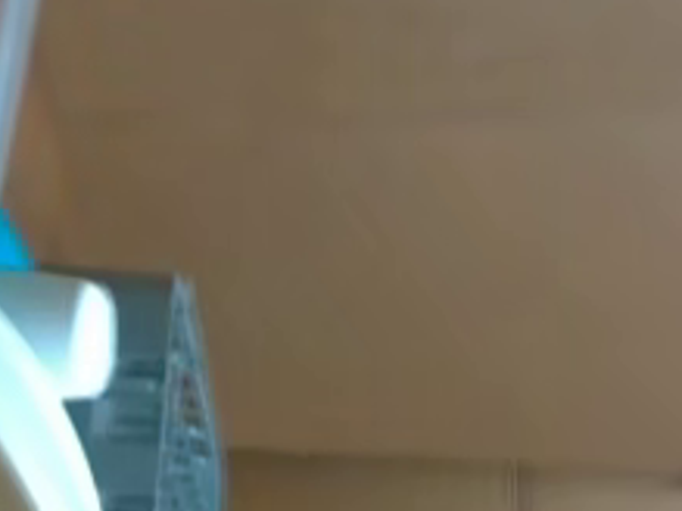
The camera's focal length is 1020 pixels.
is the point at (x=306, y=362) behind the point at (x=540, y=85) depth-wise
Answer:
Yes.
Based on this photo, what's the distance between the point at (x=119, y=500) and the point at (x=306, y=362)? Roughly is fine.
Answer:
Approximately 0.49 m.
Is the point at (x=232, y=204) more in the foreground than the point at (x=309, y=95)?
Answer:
No.
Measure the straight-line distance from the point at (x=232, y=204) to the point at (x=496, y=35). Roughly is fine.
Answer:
My estimate is 0.26 m.
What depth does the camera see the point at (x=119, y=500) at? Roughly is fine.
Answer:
The camera is 0.62 m from the point at (x=119, y=500).
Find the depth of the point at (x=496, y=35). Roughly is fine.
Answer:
The camera is 0.67 m from the point at (x=496, y=35).
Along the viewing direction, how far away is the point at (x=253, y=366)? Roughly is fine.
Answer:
The point at (x=253, y=366) sits about 1.11 m away.
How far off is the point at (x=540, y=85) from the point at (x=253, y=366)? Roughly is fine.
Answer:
Around 0.51 m.
